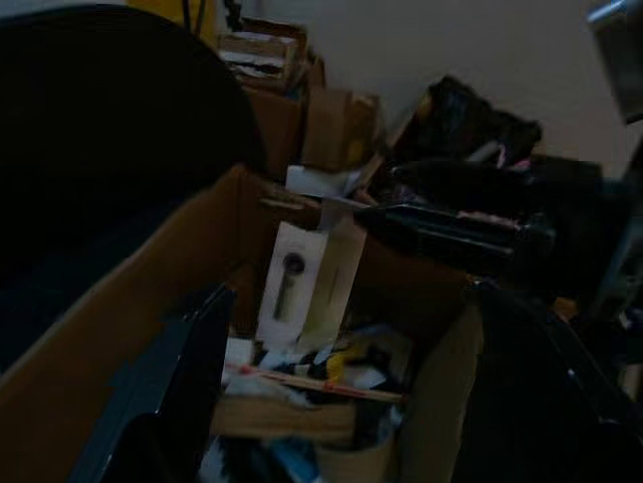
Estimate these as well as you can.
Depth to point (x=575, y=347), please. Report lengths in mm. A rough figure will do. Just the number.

73

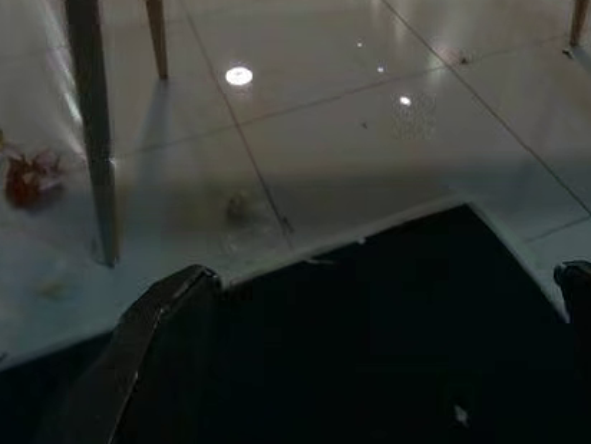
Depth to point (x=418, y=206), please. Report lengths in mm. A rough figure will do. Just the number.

1120

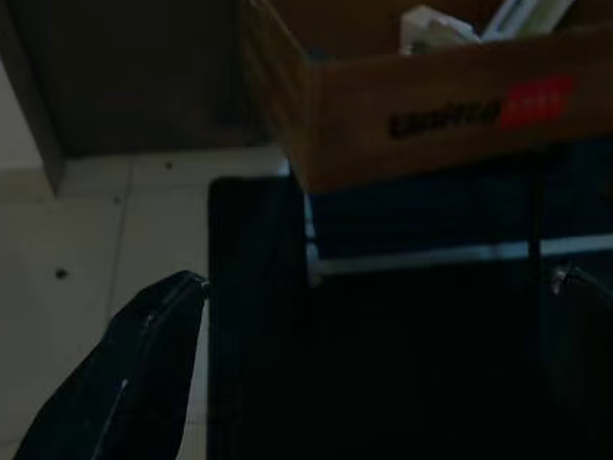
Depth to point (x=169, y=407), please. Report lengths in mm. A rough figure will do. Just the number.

94

